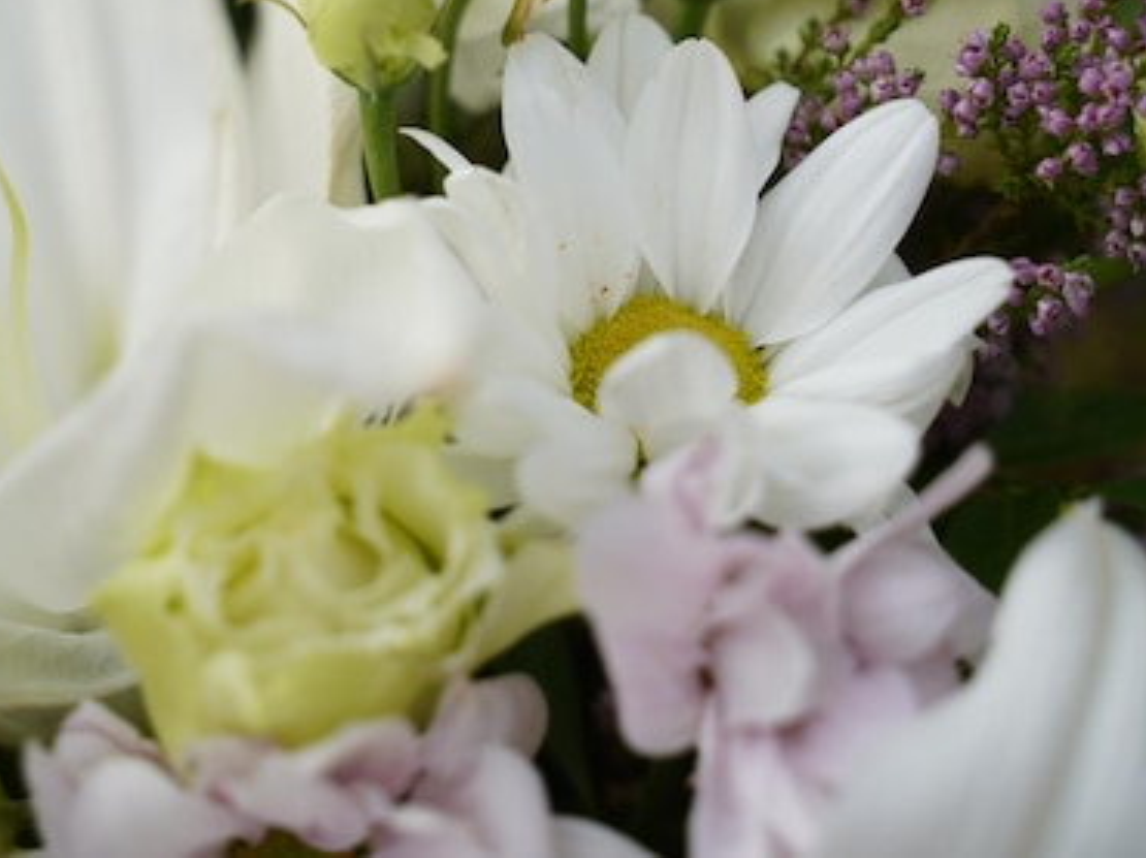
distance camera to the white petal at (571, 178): 39.2cm
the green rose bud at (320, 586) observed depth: 35.2cm
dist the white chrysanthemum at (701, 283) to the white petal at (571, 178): 2.2cm
